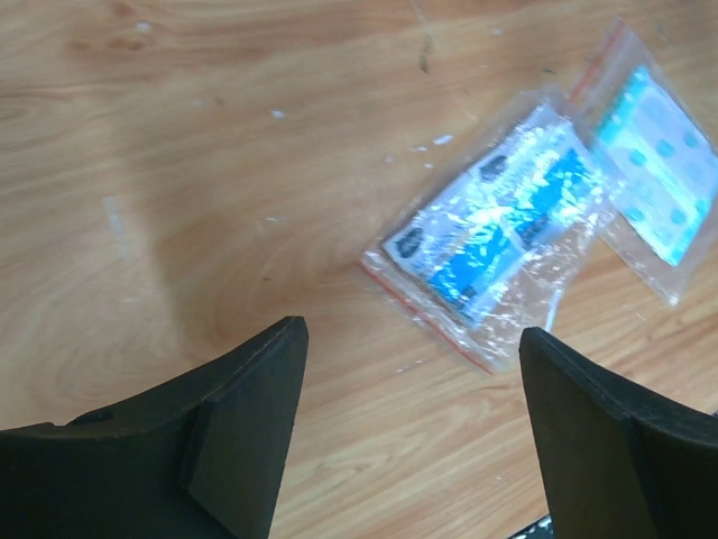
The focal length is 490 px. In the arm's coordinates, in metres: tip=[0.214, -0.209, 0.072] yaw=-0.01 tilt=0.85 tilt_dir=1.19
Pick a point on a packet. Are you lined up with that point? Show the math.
Packet: at (496, 230)
Spot straight below the gripper: (356, 303)
Gap right in the picture ≈ 0.062 m
Gap up in the picture ≈ 0.032 m
Picture right, in the arm's axes = (cos(yaw), sin(yaw)) = (cos(-0.01), sin(-0.01)) = (1.000, -0.010)
Picture up, in the arm's axes = (-sin(yaw), cos(yaw)) = (0.010, 1.000)
Move = gap right × picture right + gap up × picture up = 0.062 × (1.000, -0.010) + 0.032 × (0.010, 1.000) = (0.062, 0.031) m
Goal = tip + move = (0.214, -0.209) + (0.062, 0.031) = (0.276, -0.178) m
Length of the move = √(0.062² + 0.031²) = 0.069 m
Lined up (within 0.02 m)? 0.069 ≥ 0.02, so no
